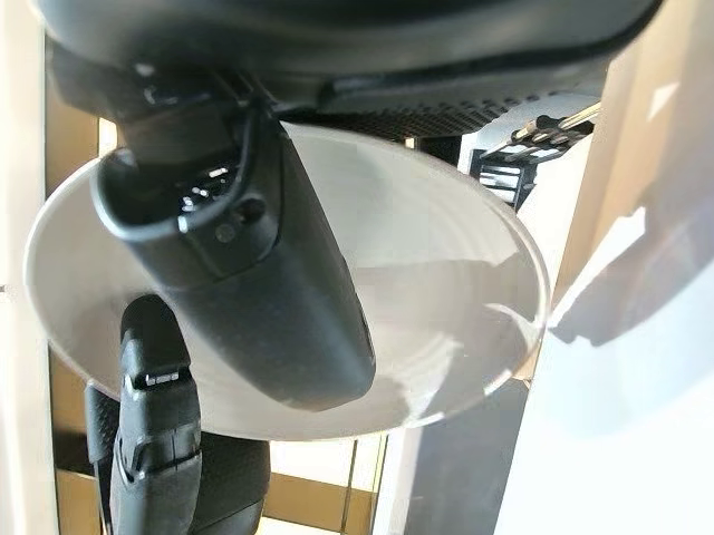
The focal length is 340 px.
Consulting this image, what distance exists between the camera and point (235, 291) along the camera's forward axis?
63 millimetres

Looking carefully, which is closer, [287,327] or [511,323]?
[287,327]

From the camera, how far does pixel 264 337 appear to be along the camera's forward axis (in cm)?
7.3

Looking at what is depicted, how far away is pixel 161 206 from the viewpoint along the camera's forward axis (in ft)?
0.175

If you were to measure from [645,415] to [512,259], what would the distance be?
0.056 meters

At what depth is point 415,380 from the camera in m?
0.151

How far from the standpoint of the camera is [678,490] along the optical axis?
0.080m

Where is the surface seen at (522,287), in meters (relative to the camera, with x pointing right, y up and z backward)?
(0.052, -0.003, -0.106)

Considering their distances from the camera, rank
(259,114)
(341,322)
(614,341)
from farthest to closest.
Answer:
(614,341) → (341,322) → (259,114)

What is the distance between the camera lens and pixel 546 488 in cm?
13.5

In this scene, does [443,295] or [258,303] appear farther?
[443,295]

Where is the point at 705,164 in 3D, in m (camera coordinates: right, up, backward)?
(0.090, 0.030, -0.086)

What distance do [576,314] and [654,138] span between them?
64 mm

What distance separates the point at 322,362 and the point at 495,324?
71mm

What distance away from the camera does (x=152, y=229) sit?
0.053 meters

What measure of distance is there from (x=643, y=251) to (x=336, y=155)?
97 mm

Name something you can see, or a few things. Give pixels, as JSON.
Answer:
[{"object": "plate", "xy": [445, 255]}]

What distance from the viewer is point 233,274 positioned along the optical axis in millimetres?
60
